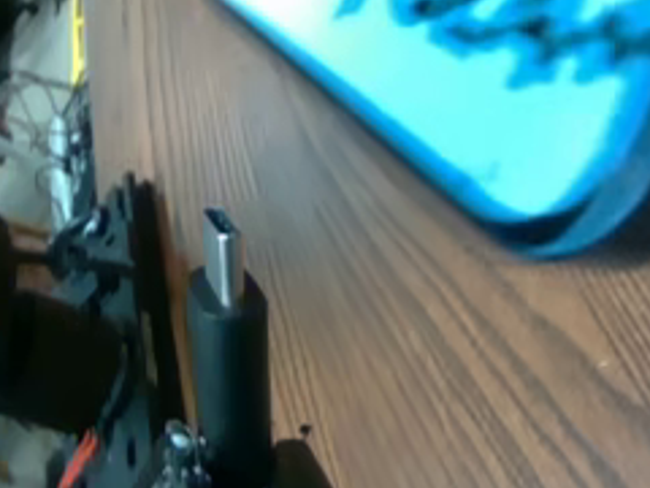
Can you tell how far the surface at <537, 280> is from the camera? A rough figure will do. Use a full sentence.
The surface at <537, 280> sits 332 mm from the camera.

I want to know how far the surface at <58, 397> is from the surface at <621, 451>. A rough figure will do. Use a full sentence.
Going straight from the surface at <58, 397> to the surface at <621, 451> covers 254 mm.

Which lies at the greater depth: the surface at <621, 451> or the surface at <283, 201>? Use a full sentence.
Comparing how far the surface at <621, 451> and the surface at <283, 201> are from the camera, the farther is the surface at <283, 201>.

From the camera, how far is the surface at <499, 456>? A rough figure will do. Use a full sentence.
The z-distance from the camera to the surface at <499, 456> is 316 mm.

